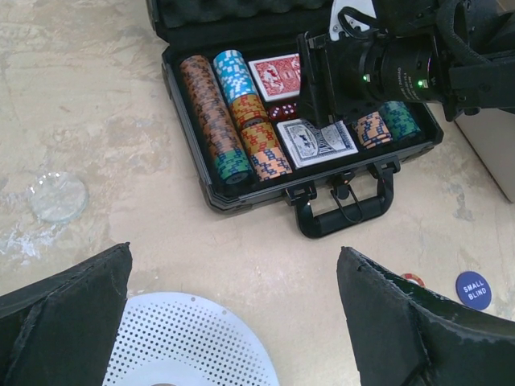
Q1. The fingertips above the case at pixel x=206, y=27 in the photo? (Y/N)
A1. N.

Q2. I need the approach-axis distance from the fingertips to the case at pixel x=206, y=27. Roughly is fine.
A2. It's 36 centimeters.

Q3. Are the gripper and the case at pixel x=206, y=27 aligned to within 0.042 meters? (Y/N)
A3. N

